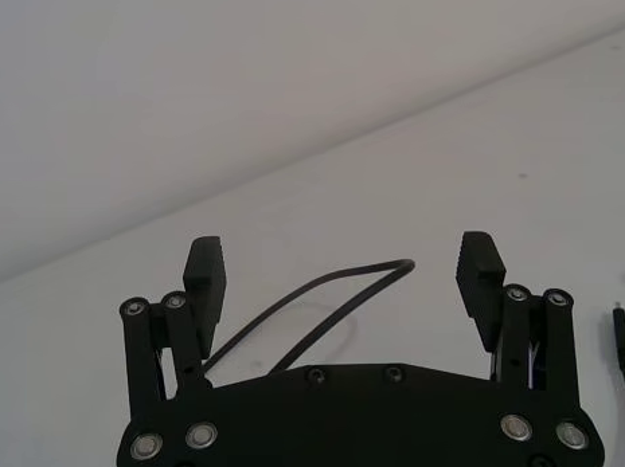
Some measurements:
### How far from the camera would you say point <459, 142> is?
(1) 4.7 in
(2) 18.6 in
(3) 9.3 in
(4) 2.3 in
2

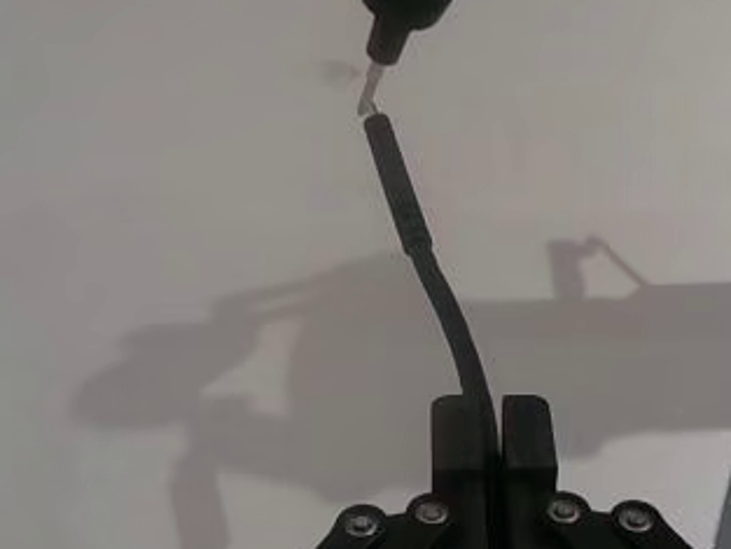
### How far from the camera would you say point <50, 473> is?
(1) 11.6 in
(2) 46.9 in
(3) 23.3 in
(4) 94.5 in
1

